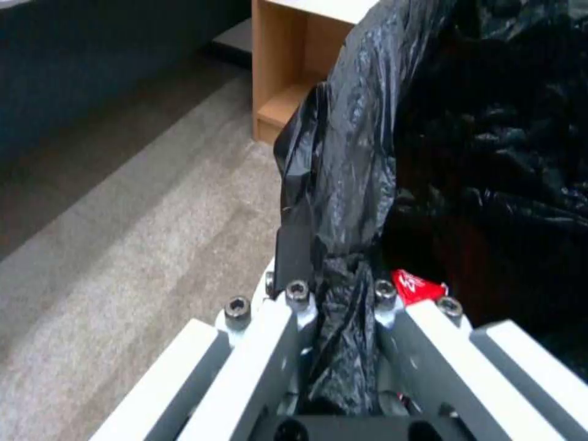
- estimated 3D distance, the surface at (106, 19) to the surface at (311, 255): 0.538 m
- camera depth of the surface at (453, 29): 0.153 m
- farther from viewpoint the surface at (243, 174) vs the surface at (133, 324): The surface at (243, 174)
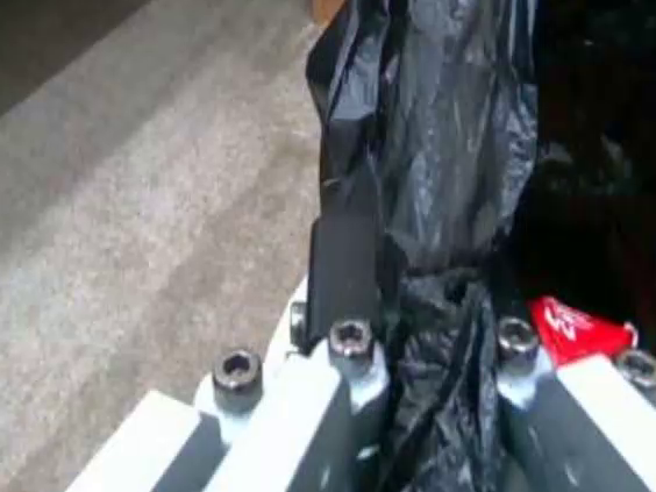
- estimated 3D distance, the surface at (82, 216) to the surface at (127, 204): 0.045 m
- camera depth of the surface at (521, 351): 0.093 m
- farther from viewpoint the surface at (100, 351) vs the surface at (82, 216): The surface at (82, 216)
